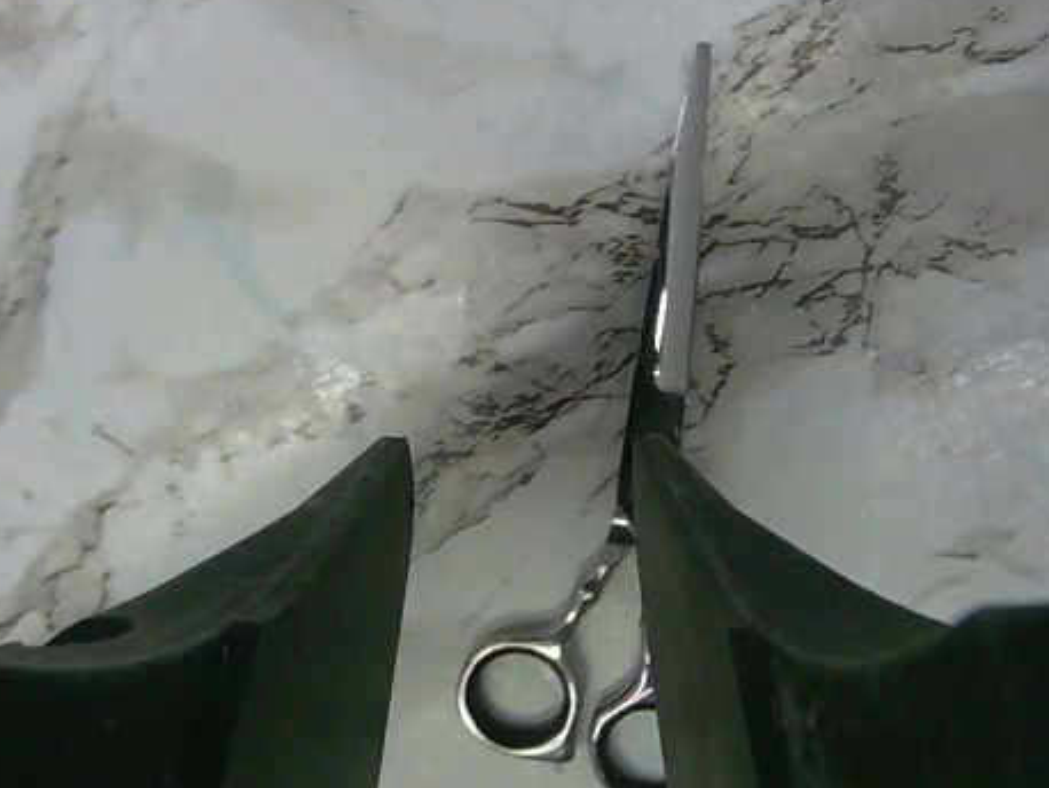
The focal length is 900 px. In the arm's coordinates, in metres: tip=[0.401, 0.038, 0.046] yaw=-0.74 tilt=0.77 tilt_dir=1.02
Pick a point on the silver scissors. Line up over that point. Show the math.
Silver scissors: at (541, 637)
Spot straight below the gripper: (552, 419)
Gap right in the image ≈ -0.003 m
Gap up in the image ≈ -0.047 m
Image right, in the arm's axes = (cos(yaw), sin(yaw)) = (cos(-0.74), sin(-0.74)) = (0.738, -0.674)
Image up, in the arm's axes = (-sin(yaw), cos(yaw)) = (0.674, 0.738)
Move = gap right × image right + gap up × image up = -0.003 × (0.738, -0.674) + (-0.047) × (0.674, 0.738) = (-0.034, -0.033) m
Goal = tip + move = (0.401, 0.038) + (-0.034, -0.033) = (0.367, 0.005) m
Distance to move = √((-0.034)² + (-0.033)²) = 0.047 m
Lined up already (within 0.02 m)? 0.047 ≥ 0.02, so no
